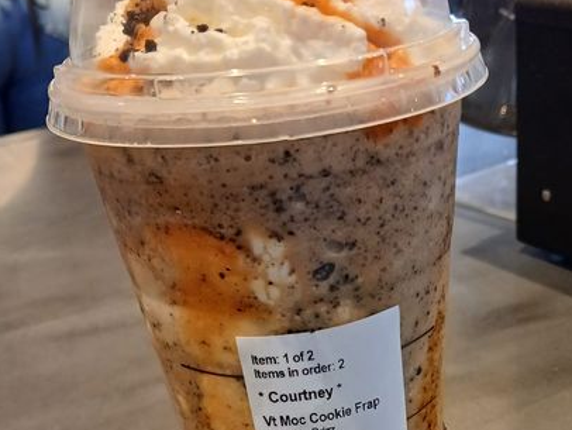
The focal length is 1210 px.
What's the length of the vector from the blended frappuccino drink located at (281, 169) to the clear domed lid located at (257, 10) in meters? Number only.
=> 0.040
